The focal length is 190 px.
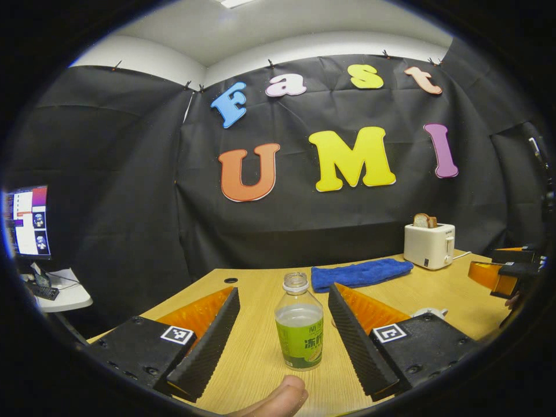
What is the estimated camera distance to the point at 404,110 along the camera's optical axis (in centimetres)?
60.9

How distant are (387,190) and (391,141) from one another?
0.815ft

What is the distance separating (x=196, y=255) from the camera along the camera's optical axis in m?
0.788

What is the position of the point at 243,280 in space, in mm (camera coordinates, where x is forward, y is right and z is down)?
(593, -121, 282)

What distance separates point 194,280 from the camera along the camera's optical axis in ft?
2.492

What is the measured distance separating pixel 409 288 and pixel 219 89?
143.1cm

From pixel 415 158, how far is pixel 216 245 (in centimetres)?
98.1

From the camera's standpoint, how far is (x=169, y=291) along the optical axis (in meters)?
0.636

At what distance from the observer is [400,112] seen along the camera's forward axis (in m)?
0.616

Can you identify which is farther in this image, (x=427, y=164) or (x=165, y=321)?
(x=427, y=164)

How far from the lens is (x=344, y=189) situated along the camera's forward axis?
67.7cm

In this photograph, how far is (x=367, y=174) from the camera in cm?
65.5

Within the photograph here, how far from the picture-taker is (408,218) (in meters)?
0.606

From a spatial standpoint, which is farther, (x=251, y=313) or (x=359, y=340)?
(x=251, y=313)

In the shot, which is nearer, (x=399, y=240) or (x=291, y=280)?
(x=291, y=280)

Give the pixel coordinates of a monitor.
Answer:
[28, 221]

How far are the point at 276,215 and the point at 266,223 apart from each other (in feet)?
0.177

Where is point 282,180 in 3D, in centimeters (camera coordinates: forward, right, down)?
(73.8, 1.7, -12.6)
